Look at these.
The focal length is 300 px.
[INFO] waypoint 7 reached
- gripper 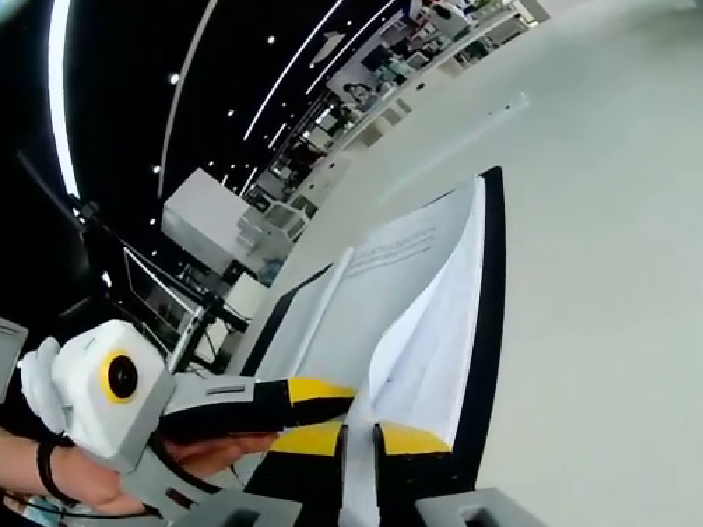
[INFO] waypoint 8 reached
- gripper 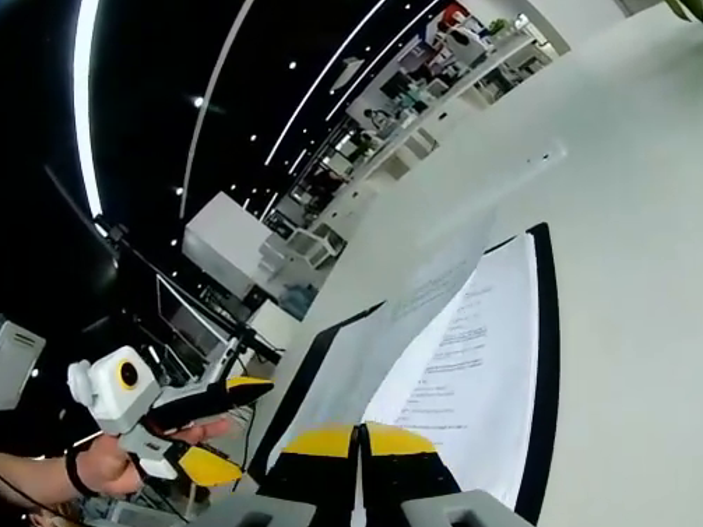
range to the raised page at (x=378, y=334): 15 inches
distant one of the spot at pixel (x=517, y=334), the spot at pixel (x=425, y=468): the spot at pixel (x=517, y=334)
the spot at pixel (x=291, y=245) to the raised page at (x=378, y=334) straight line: 135 inches
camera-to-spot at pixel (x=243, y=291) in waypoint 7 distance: 81 inches
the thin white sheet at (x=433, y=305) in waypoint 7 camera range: 7 inches
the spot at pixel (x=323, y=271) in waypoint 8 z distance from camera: 148 inches
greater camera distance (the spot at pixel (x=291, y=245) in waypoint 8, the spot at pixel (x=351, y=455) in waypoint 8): the spot at pixel (x=291, y=245) in waypoint 8
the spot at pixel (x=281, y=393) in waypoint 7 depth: 6 inches
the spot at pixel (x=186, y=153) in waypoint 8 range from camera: 133 inches
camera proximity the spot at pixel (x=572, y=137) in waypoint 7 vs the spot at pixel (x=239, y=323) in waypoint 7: the spot at pixel (x=572, y=137) in waypoint 7
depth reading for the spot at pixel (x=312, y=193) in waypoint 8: 209 inches
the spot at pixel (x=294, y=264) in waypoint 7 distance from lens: 28 inches
